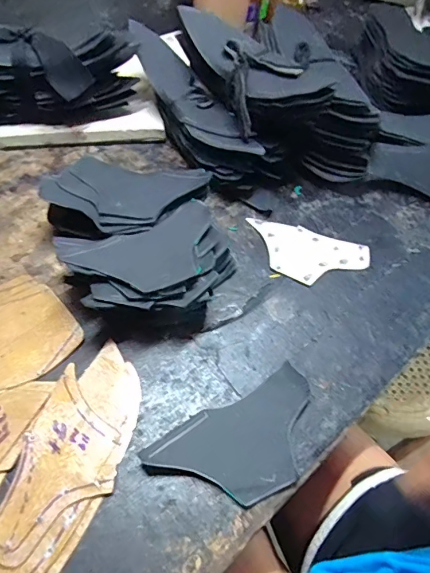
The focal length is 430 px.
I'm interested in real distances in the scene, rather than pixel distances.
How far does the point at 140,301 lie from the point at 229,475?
16.1 centimetres

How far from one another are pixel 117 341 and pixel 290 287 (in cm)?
18.9

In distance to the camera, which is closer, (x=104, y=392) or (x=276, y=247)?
(x=104, y=392)

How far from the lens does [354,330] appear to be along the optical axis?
1.430 ft

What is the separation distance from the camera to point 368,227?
527 mm

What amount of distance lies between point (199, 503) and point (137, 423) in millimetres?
82

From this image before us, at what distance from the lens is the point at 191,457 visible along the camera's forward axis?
0.343 metres

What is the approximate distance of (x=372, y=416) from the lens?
72.8 cm

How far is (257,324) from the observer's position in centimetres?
43.2

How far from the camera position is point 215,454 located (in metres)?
0.347

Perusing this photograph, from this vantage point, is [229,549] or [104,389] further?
[104,389]

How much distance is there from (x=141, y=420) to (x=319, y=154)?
39.1 cm

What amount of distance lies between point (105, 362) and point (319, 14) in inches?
32.73

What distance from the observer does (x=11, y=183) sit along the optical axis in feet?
1.726

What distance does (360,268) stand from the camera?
486mm

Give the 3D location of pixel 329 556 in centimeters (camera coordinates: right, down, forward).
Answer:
(10.5, 24.8, 39.3)

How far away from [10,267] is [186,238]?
0.193 m

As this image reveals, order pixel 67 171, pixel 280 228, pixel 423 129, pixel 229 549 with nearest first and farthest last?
pixel 229 549 < pixel 67 171 < pixel 280 228 < pixel 423 129

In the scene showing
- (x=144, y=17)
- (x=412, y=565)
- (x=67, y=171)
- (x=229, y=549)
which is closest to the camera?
(x=229, y=549)

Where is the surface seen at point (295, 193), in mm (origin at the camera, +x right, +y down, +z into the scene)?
(104, -120, 553)

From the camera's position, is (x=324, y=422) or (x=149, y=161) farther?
(x=149, y=161)

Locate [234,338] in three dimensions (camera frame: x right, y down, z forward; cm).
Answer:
(1.9, 5.1, 41.9)

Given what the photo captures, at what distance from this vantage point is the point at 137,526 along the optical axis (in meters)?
0.318
